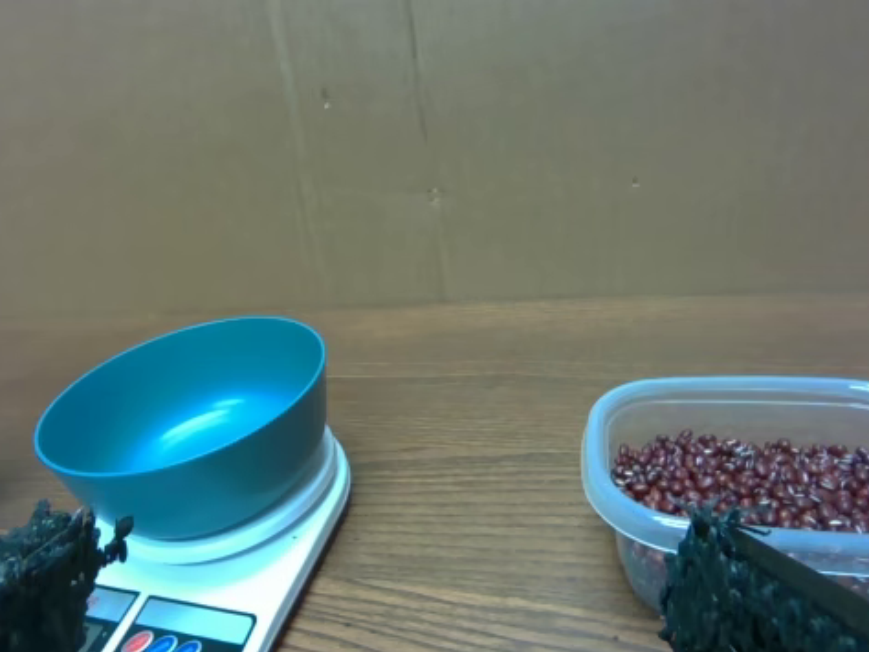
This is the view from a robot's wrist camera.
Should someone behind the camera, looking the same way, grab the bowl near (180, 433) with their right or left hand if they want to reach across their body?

right

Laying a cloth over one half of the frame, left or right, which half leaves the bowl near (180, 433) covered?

left

